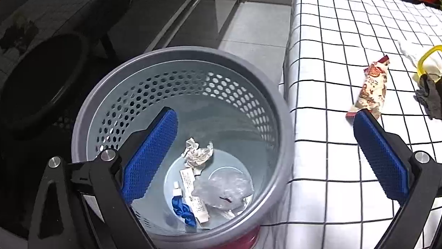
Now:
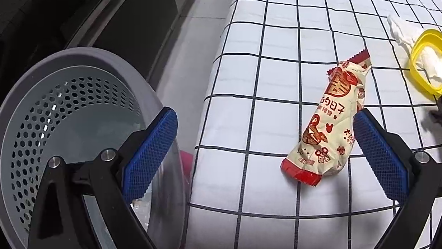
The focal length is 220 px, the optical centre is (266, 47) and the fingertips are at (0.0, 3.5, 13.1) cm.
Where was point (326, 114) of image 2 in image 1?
[369, 84]
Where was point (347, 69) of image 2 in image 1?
[376, 66]
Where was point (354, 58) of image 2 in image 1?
[380, 60]
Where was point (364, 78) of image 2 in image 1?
[386, 73]
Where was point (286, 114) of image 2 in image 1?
[344, 91]
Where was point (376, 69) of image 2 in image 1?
[392, 71]
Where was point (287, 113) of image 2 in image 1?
[345, 90]
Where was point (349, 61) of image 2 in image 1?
[377, 61]
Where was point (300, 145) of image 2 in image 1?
[356, 102]
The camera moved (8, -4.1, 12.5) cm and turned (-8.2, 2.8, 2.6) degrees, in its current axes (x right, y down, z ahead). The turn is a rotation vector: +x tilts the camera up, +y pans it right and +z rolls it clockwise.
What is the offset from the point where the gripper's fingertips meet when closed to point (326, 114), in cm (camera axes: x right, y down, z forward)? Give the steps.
In image 1: (369, 84)
Lens distortion: significant, but it mostly cancels in the depth
With the camera's turn undone = (369, 84) rotated by (8.2, -2.8, -2.6) degrees = (356, 47)
Parallax in y = 47 - 114 = -67 px
Pixels from centre = 47 - 47 = 0 px
Depth = (focal length · move down - pixels from centre · move ahead) / parallax = (220 · (-4.1) - 0 · 12.5) / (-67) = (-902 - 0) / (-67) = -902 / (-67) = 13.5 cm
Right of the camera ≈ 3.9 cm
Down from the camera ≈ 4.4 cm
From the fingertips = (right, down, depth) - fingertips = (3.9, 4.4, 13.5) - (0.0, 3.5, 13.1) = (3.9, 0.9, 0.4) cm
Between the fingers? maybe
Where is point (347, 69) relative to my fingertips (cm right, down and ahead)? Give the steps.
In image 1: (376, 66)
Lens distortion: significant, but it mostly cancels in the depth
With the camera's turn undone = (376, 66) rotated by (8.2, -2.8, -2.6) degrees = (363, 30)
Parallax in y = 30 - 69 = -39 px
Pixels from centre = 30 - 47 = -17 px
Depth = (focal length · move down - pixels from centre · move ahead) / parallax = (220 · (-4.1) - (-17) · 12.5) / (-39) = (-902 - (-212.5)) / (-39) = -689.5 / (-39) = 17.7 cm
Right of the camera ≈ 6.8 cm
Down from the camera ≈ 1.9 cm
From the fingertips = (right, down, depth) - fingertips = (6.8, 1.9, 17.7) - (0.0, 3.5, 13.1) = (6.8, -1.6, 4.6) cm
Between the fingers? no
